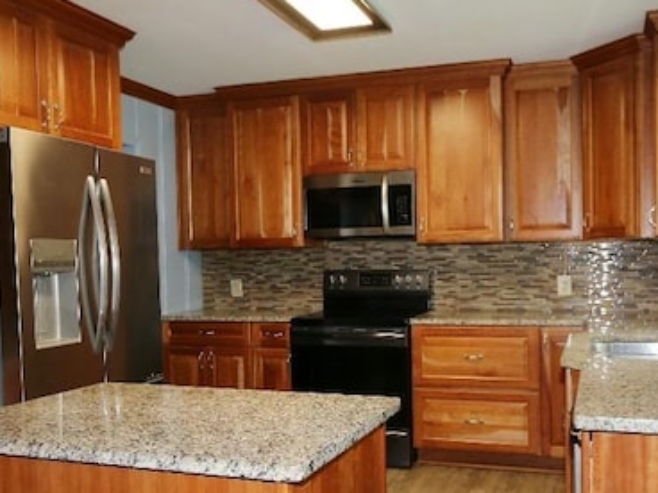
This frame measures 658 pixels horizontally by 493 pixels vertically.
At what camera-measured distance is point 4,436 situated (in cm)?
142

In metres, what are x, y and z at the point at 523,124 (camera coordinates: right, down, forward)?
(1.14, -0.72, 3.93)

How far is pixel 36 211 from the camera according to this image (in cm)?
261

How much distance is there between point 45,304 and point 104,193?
0.54m

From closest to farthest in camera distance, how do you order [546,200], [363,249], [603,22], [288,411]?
[288,411] → [603,22] → [546,200] → [363,249]

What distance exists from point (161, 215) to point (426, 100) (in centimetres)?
191

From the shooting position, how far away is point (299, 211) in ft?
14.2

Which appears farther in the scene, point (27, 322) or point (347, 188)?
point (347, 188)

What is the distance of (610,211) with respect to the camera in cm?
358

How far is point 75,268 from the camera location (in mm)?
2787

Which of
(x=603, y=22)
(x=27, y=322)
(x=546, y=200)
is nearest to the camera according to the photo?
(x=27, y=322)

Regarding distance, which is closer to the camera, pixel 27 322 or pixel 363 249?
pixel 27 322

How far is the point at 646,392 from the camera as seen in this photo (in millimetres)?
1669

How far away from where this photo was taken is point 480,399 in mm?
3685

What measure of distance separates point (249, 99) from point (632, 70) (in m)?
2.31

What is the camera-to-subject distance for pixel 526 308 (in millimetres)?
4134

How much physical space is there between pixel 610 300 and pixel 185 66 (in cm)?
287

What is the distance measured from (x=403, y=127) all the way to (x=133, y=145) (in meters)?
1.70

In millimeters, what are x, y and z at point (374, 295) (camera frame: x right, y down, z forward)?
(307, 330, 4458)

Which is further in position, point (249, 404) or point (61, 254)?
point (61, 254)

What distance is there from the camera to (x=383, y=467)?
1.60 m

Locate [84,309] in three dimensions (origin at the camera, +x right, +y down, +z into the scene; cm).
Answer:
(-100, 26, 283)

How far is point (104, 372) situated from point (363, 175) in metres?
1.97
